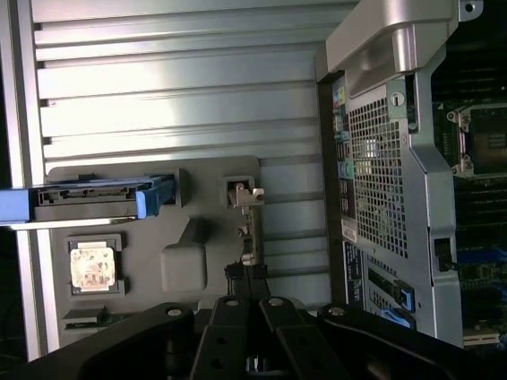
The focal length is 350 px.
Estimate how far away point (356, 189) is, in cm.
31.2
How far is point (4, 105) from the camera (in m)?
0.367
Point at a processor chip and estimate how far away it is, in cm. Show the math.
Pixel: (92, 267)
Opposite edges: (92, 241), (92, 291)
Apparent size = 291 - 241 = 50 px
Physical size ~ 5.0 cm
Distance = focal length * physical size / apparent size = 350 * 5.0 / 50 = 35.0 cm
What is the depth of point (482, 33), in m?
0.315
